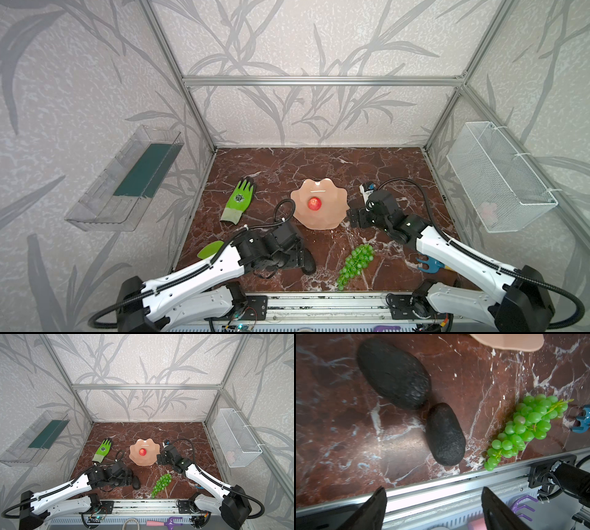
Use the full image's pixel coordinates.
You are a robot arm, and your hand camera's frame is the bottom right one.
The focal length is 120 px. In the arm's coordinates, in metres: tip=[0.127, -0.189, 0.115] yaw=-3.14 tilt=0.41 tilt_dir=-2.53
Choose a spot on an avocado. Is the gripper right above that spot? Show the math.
Avocado: pixel (394, 373)
Going straight down, the gripper lands at: (410, 444)
Error right in the image ≈ -0.021 m
Error up in the image ≈ 0.093 m
Image right, in the arm's axes = (cos(yaw), sin(yaw)) = (cos(-3.14), sin(-3.14)) = (-1.000, -0.002)
Image up, in the arm's axes = (-sin(yaw), cos(yaw)) = (0.002, -1.000)
Move = error right × image right + error up × image up = -0.021 × (-1.000, -0.002) + 0.093 × (0.002, -1.000) = (0.021, -0.093) m
Target = tip + move = (0.127, -0.189) + (0.021, -0.093) = (0.148, -0.282) m
Distance to move = √(0.021² + (-0.093)²) = 0.095 m
Lined up (within 0.02 m)? 0.095 ≥ 0.02, so no
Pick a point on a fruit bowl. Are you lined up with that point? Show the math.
Fruit bowl: pixel (501, 337)
Going straight down, the gripper lands at: (410, 444)
Error right in the image ≈ 0.124 m
Error up in the image ≈ 0.147 m
Image right, in the arm's axes = (cos(yaw), sin(yaw)) = (cos(-3.14), sin(-3.14)) = (-1.000, -0.002)
Image up, in the arm's axes = (-sin(yaw), cos(yaw)) = (0.002, -1.000)
Move = error right × image right + error up × image up = 0.124 × (-1.000, -0.002) + 0.147 × (0.002, -1.000) = (-0.124, -0.147) m
Target = tip + move = (0.127, -0.189) + (-0.124, -0.147) = (0.003, -0.336) m
Distance to move = √((-0.124)² + (-0.147)²) = 0.192 m
Lined up (within 0.02 m)? 0.192 ≥ 0.02, so no
